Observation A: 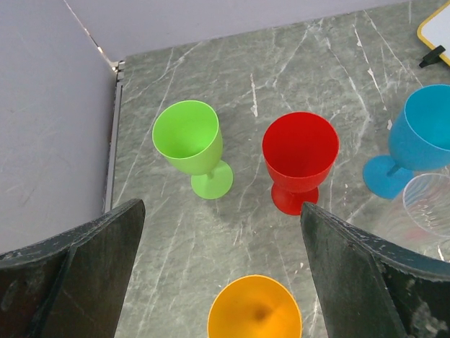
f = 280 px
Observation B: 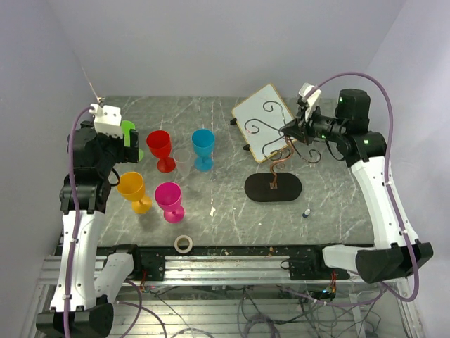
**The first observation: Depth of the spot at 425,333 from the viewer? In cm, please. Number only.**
5.9

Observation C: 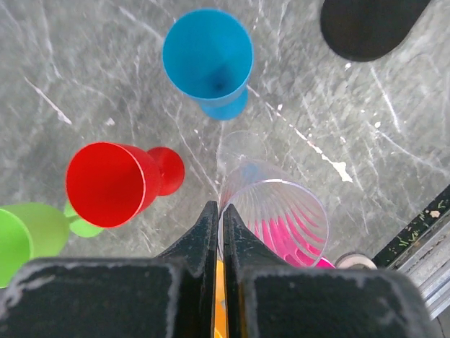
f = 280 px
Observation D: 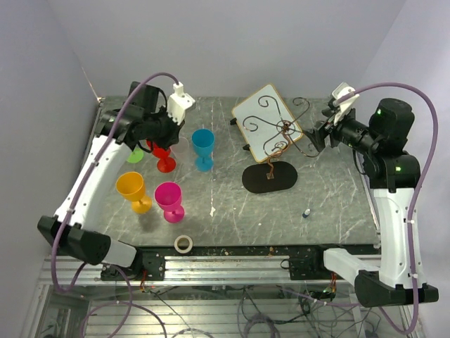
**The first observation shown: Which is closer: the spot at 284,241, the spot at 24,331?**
spot at 24,331

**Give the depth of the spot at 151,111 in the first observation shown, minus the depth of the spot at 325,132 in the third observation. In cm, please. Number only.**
16.3

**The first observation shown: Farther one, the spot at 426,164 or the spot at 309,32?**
spot at 309,32

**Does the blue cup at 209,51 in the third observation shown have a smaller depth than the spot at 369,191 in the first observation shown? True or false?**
True

